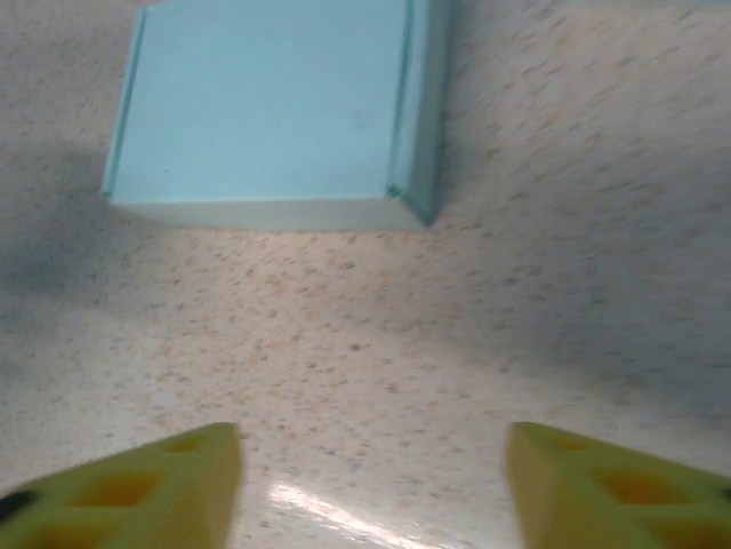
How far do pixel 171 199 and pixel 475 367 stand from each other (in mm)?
146

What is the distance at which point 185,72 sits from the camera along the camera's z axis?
0.660ft

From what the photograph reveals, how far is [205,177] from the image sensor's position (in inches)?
7.38

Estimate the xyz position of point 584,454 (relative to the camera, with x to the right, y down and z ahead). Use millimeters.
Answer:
(36, 29, 74)

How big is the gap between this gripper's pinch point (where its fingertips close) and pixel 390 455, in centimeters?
9.8

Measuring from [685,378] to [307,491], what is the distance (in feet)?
0.502

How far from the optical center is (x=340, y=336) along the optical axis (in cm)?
19.9

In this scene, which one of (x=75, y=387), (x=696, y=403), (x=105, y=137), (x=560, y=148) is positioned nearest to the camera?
(x=696, y=403)

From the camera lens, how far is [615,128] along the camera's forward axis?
6.67 inches

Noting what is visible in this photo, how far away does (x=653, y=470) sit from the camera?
0.069 meters

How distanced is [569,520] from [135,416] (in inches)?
9.21

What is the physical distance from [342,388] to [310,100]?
0.120 meters

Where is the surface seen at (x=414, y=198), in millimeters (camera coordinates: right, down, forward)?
(17, -30, 165)

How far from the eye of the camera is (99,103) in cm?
28.8

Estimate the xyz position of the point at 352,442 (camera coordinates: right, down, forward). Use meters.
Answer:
(-0.006, 0.069, 0.190)

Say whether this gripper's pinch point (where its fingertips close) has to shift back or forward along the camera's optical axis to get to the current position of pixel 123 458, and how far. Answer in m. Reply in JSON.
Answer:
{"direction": "back", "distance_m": 0.019}

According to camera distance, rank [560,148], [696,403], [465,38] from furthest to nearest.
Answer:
[465,38] → [560,148] → [696,403]

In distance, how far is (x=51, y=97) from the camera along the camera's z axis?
309 millimetres

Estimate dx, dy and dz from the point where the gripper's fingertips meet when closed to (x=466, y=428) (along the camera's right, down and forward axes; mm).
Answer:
(37, 23, 81)

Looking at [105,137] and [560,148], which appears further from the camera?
[105,137]

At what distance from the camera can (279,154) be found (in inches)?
6.87

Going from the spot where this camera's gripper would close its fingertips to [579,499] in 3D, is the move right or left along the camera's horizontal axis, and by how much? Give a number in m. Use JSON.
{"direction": "right", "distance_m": 0.029}

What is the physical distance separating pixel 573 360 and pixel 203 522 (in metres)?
0.136

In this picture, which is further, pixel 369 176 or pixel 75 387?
pixel 75 387

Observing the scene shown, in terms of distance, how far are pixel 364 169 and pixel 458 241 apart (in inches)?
2.06

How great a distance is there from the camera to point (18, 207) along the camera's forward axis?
0.305m
